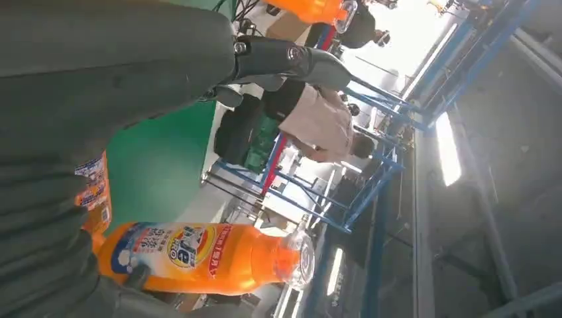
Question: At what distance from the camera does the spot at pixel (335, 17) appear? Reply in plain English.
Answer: The depth of the spot at pixel (335, 17) is 641 mm.

